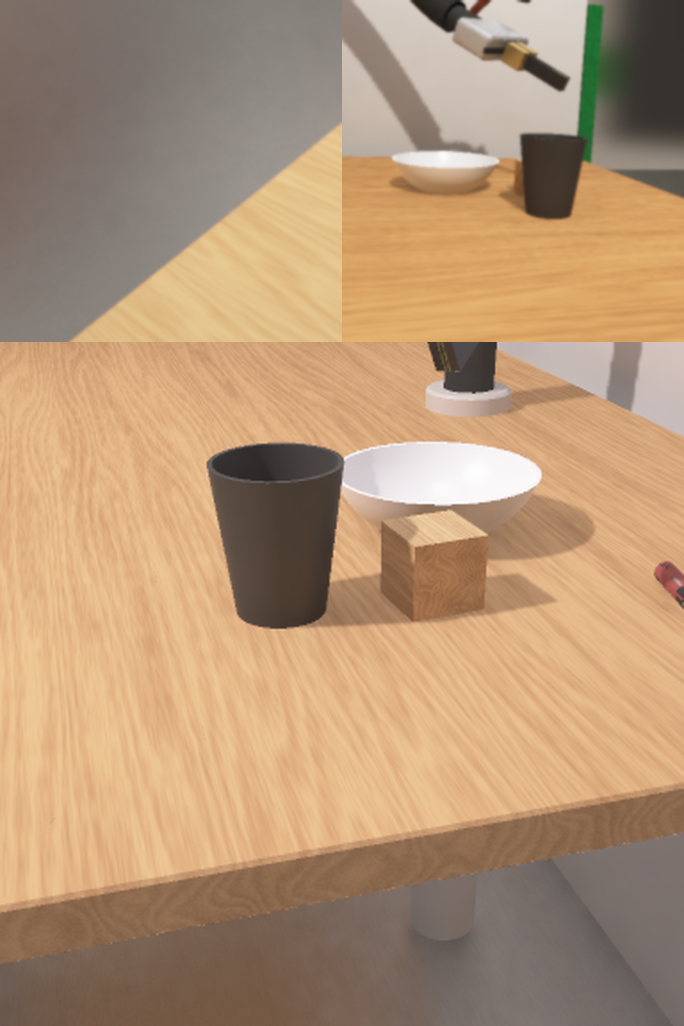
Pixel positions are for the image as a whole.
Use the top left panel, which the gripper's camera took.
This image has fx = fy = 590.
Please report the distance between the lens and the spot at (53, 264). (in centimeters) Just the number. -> 143.0
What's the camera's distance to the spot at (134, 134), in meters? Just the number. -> 1.794
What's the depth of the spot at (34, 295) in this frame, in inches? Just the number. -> 53.6
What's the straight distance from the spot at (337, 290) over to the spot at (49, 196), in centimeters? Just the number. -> 137.6
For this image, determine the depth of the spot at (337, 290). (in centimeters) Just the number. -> 33.8
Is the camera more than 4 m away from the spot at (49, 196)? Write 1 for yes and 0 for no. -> 0
